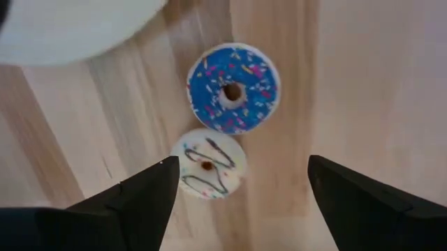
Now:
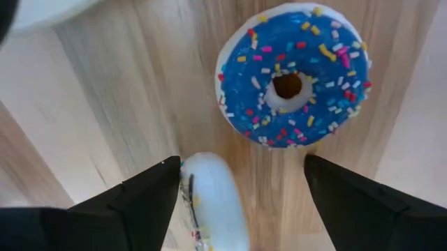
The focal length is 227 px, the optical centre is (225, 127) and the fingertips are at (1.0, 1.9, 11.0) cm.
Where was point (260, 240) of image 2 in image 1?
[233, 225]
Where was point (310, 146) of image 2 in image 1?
[252, 131]
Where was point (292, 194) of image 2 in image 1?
[253, 173]
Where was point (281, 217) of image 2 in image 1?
[248, 200]
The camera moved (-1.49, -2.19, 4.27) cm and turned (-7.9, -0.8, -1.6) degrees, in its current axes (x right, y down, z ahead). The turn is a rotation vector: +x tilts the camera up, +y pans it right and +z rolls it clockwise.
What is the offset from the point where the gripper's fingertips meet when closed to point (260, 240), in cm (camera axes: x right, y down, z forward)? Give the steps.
Same point in image 1: (233, 225)
Lens distortion: small
With the camera's turn undone = (233, 225) rotated by (7.9, 0.8, 1.6) degrees = (234, 190)
Disparity in y = 190 - 240 = -50 px
Pixels from centre = 190 - 127 = 63 px
Depth = (focal length × move down - pixels from centre × move ahead) / disparity = (227 × (-2.19) - 63 × 4.27) / (-50) = (-497.13 - 269.01) / (-50) = -766.14 / (-50) = 15.3 cm
Right of the camera = (x - centre x) × depth / focal length = (260 - 225) × 15.3 / 227 = 2.4 cm
Down from the camera = (y - centre y) × depth / focal length = (240 - 127) × 15.3 / 227 = 7.6 cm
From the fingertips = (right, down, depth) - fingertips = (2.4, 7.6, 15.3) - (1.0, 1.9, 11.0) = (1.4, 5.7, 4.3) cm
Between the fingers? no
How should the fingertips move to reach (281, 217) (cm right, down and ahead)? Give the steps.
Same point in image 1: (248, 200)
Lens distortion: small
With the camera's turn undone = (248, 200) rotated by (7.9, 0.8, 1.6) degrees = (249, 167)
Disparity in y = 167 - 217 = -50 px
Pixels from centre = 167 - 127 = 40 px
Depth = (focal length × move down - pixels from centre × move ahead) / disparity = (227 × (-2.19) - 40 × 4.27) / (-50) = (-497.13 - 170.8) / (-50) = -667.93 / (-50) = 13.4 cm
Right of the camera = (x - centre x) × depth / focal length = (281 - 225) × 13.4 / 227 = 3.3 cm
Down from the camera = (y - centre y) × depth / focal length = (217 - 127) × 13.4 / 227 = 5.3 cm
From the fingertips = (right, down, depth) - fingertips = (3.3, 5.3, 13.4) - (1.0, 1.9, 11.0) = (2.3, 3.4, 2.4) cm
Between the fingers? no
